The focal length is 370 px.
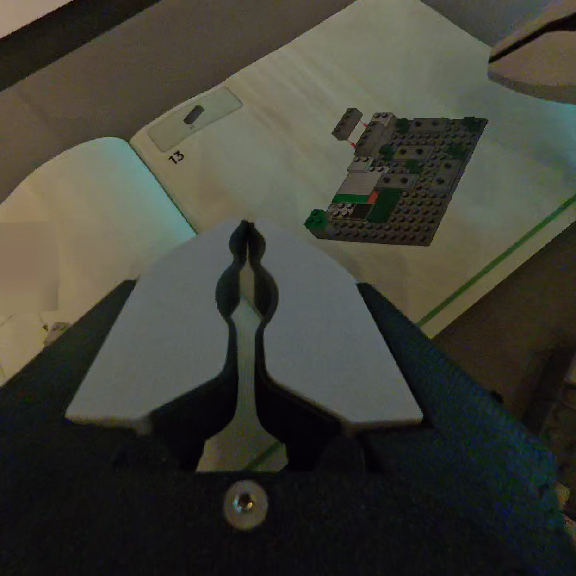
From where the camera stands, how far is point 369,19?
220mm

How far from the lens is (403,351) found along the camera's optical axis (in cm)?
8.2

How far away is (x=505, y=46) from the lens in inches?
5.89

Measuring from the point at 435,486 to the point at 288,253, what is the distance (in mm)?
63

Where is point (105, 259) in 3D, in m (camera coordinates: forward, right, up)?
(0.159, -0.083, 0.013)

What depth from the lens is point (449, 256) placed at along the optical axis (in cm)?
17.8

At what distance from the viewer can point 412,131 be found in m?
0.20

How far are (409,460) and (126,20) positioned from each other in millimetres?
293

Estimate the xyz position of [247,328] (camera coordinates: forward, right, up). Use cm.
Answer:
(16.1, -1.8, -1.6)

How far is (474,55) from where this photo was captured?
0.21 metres

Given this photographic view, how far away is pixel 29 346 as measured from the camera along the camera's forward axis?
0.16m

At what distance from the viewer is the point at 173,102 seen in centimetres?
20.6

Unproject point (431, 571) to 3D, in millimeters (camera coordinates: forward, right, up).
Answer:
(50, 16, -33)

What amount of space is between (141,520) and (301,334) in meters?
0.04

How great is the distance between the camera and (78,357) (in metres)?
0.07
